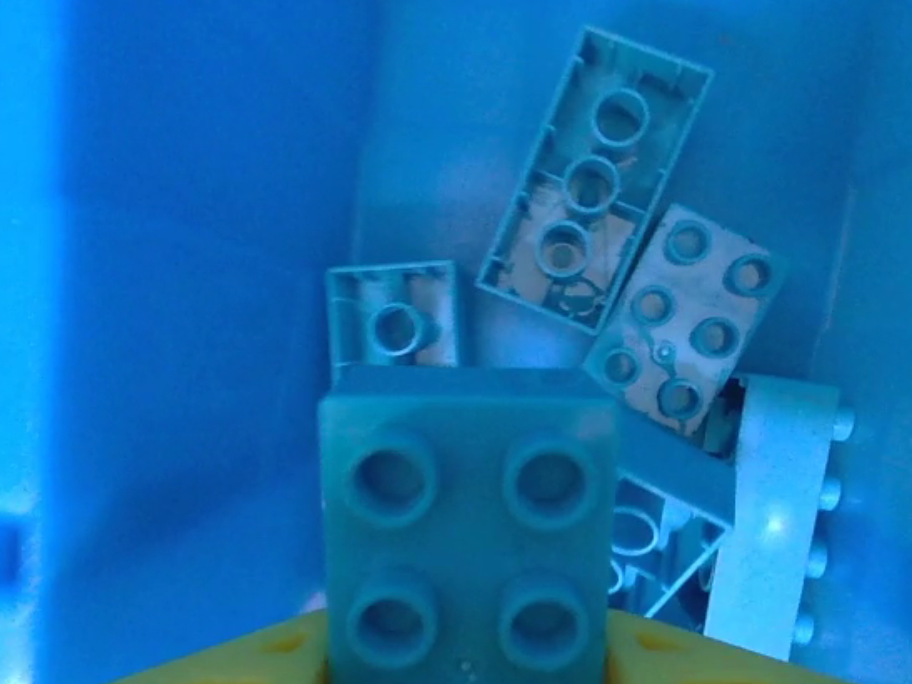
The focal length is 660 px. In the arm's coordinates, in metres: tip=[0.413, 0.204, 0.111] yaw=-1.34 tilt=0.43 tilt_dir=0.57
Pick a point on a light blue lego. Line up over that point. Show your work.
Light blue lego: at (469, 559)
Spot straight below the gripper: (467, 641)
Error right in the picture ≈ 0.003 m
Error up in the picture ≈ 0.018 m
Picture right, in the arm's axes = (cos(yaw), sin(yaw)) = (cos(-1.34), sin(-1.34)) = (0.229, -0.973)
Picture up, in the arm's axes = (-sin(yaw), cos(yaw)) = (0.973, 0.229)
Move = error right · picture right + error up · picture up = 0.003 · (0.229, -0.973) + 0.018 · (0.973, 0.229) = (0.018, 0.001) m
Goal = tip + move = (0.413, 0.204) + (0.018, 0.001) = (0.431, 0.205) m
Distance to move = √(0.018² + 0.001²) = 0.018 m
Lined up already (within 0.02 m)? 0.018 < 0.02, so yes
